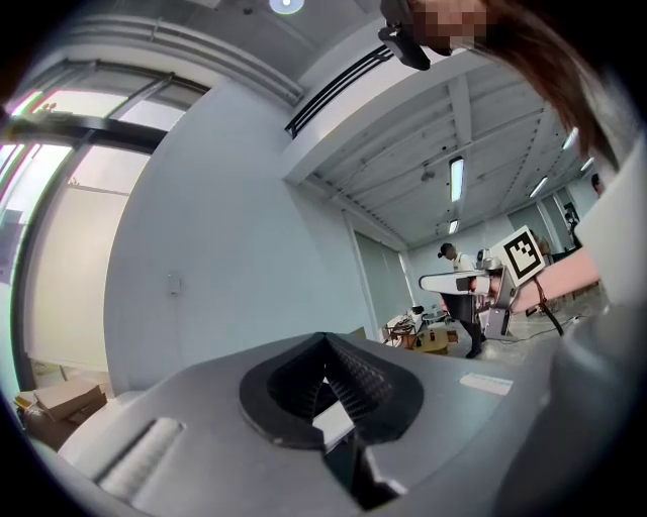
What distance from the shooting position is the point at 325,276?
1.50 m

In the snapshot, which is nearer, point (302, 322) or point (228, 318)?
point (228, 318)

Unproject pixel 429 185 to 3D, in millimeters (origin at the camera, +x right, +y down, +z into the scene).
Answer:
(1907, -1295, 2265)

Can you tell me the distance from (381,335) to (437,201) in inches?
117.30

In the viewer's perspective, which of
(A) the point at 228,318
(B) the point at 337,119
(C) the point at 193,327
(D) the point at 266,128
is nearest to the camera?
(C) the point at 193,327

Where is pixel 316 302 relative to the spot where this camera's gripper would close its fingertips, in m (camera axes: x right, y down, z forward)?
(-0.064, 0.347, 1.188)

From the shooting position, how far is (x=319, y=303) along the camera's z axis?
1320 mm

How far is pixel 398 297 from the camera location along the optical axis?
11.476 ft

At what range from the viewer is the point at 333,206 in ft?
7.11

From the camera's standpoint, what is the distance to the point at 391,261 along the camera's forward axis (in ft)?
13.25

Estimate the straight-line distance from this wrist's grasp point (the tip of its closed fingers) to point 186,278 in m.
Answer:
0.93

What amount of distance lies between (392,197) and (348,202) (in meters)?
0.92

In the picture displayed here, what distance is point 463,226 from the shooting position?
3960 mm

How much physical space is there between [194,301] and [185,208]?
0.58 metres

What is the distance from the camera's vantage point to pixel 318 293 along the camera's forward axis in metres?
1.36

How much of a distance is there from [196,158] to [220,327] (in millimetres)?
1257

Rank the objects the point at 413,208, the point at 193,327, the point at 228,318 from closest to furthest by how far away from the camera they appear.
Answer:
the point at 193,327, the point at 228,318, the point at 413,208

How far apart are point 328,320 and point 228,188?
1.40 meters

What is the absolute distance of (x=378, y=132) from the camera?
1.40 metres

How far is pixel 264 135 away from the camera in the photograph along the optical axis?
157.9 centimetres

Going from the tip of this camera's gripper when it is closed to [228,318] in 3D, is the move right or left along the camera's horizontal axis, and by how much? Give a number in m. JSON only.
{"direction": "left", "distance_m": 0.550}

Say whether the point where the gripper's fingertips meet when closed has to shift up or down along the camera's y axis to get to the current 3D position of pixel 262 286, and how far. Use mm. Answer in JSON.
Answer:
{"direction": "down", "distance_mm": 148}

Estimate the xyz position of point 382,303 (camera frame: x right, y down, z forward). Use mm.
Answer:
(1128, 888, 2713)

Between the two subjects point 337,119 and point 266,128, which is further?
point 266,128

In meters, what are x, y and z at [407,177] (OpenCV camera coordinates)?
(1.349, -1.275, 2.078)

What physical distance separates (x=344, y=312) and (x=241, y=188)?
1517 millimetres

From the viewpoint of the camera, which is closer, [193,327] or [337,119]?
[193,327]
